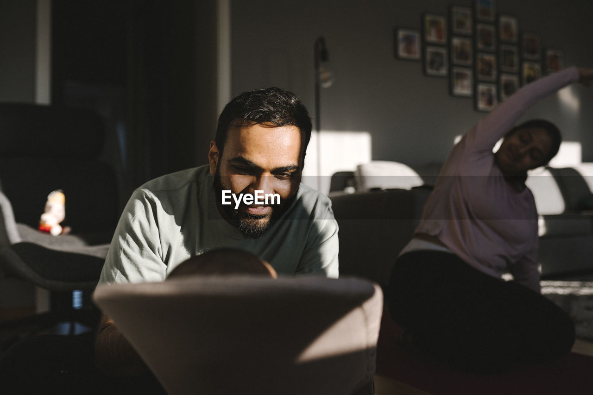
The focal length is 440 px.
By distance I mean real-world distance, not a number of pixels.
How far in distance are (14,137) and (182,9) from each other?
5.86 feet

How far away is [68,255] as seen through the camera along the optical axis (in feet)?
4.60

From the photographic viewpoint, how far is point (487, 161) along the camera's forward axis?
124 cm

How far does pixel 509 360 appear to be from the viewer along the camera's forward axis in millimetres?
1151

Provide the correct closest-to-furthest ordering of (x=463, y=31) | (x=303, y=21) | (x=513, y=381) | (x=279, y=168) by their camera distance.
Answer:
(x=279, y=168), (x=513, y=381), (x=303, y=21), (x=463, y=31)

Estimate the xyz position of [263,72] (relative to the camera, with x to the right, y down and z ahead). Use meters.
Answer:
(-0.22, -0.85, 2.95)

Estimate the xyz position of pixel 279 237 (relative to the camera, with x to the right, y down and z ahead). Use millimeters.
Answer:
(-22, 52, 565)

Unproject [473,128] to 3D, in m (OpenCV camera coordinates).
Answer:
(0.52, -0.20, 1.27)

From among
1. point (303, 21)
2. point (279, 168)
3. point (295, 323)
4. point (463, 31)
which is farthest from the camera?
point (463, 31)

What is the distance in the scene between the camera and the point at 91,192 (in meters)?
1.92

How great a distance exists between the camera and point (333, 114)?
317 cm

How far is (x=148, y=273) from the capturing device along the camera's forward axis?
0.58m

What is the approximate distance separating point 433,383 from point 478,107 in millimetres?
3101

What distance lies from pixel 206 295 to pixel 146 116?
143 inches

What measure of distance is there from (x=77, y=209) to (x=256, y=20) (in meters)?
1.80

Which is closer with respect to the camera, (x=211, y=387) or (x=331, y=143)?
(x=211, y=387)

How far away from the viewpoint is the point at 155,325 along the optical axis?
0.35 m

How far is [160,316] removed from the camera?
1.10 ft

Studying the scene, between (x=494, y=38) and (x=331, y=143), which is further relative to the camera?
(x=494, y=38)

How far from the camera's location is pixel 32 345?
66 centimetres

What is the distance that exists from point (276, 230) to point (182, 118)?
2.34 metres

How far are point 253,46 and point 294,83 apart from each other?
0.37 meters

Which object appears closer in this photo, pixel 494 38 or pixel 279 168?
pixel 279 168
